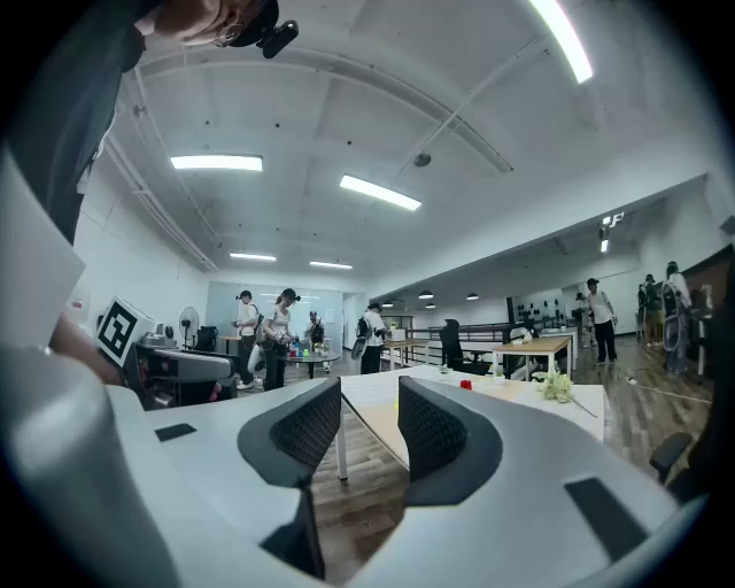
> Tell me: the point at column 373, row 154 or the point at column 275, row 232, which is nearer the camera?
the point at column 373, row 154
> What depth would a depth sensor at the camera report for the red cup near column 464, row 383? A rough figure will do.
2 ft
> Given 1 ft, is the point at column 396, row 436 nearer the camera than that?
nope
> Please determine how far apart the point at column 314, row 289 and the point at column 396, row 436 are. A rough figure will do.
18 ft
> how far is the red cup near column 464, row 383 from the point at column 275, row 232 in real life
A rough figure will do.
18 ft
